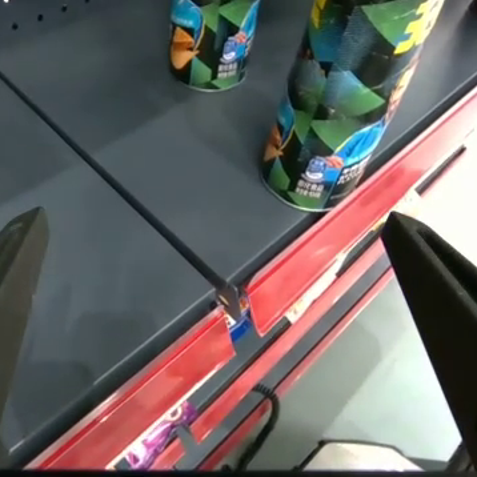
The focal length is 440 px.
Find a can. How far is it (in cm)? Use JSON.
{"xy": [215, 21], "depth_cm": 31.7}
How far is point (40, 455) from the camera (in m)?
0.203
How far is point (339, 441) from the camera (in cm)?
97.3
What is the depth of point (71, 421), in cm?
21.3
